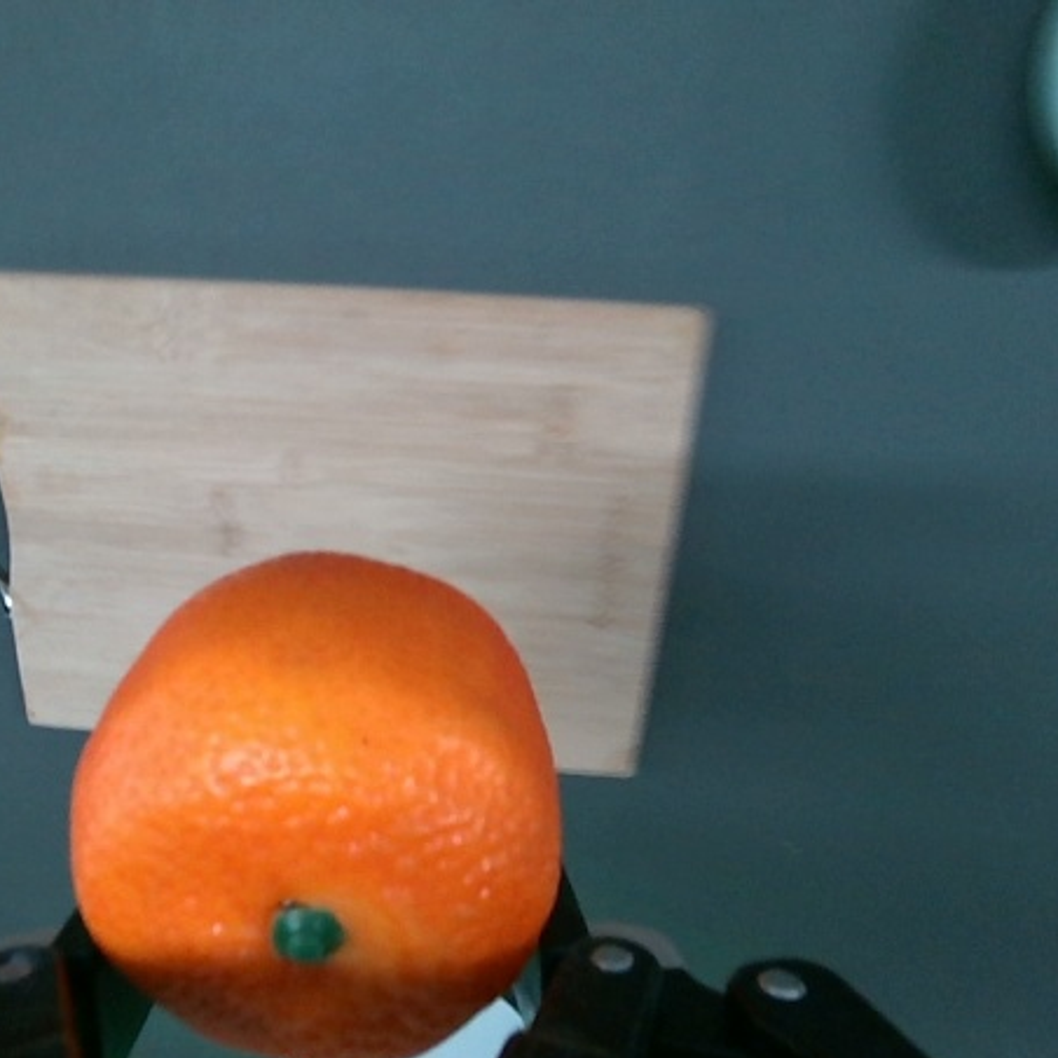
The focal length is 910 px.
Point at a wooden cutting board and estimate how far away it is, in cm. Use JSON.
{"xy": [186, 431], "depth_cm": 42.8}
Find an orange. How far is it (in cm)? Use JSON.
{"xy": [321, 832], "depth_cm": 10.5}
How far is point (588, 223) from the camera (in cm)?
38.8
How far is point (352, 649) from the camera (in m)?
0.115
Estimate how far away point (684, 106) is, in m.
0.367
